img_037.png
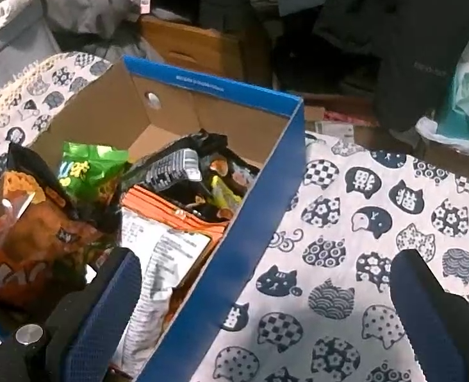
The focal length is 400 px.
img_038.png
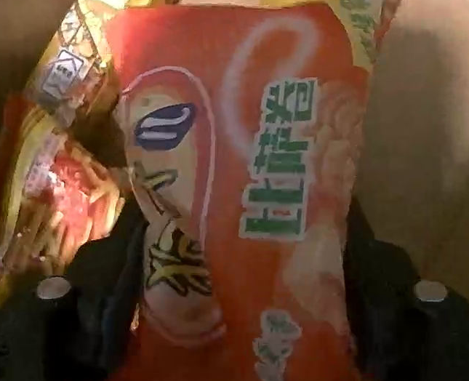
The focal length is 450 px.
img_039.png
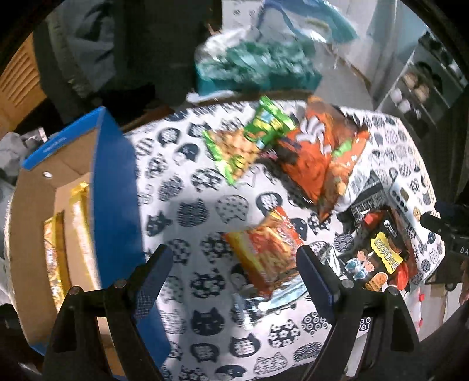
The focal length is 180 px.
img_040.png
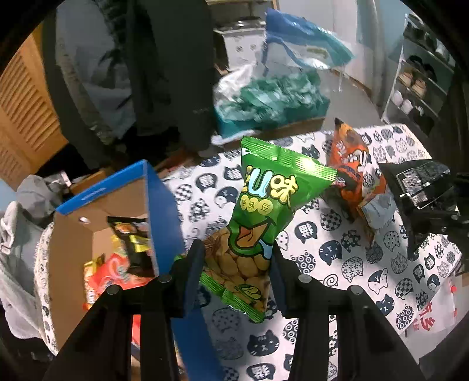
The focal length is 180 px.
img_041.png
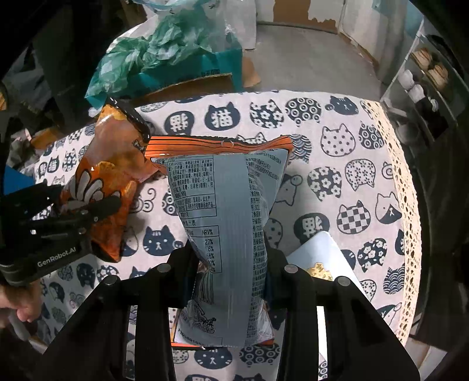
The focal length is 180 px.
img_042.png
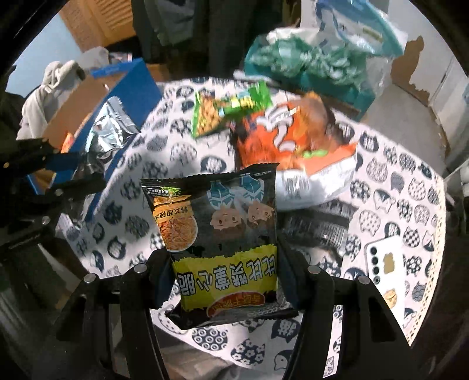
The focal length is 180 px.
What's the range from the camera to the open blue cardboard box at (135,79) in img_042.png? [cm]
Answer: 25.2 centimeters
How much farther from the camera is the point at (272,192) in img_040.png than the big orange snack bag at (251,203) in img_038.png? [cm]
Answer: 2.1 centimeters
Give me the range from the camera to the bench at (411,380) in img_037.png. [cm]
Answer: 28.2 centimeters
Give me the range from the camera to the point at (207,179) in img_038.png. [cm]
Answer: 9.0 centimeters
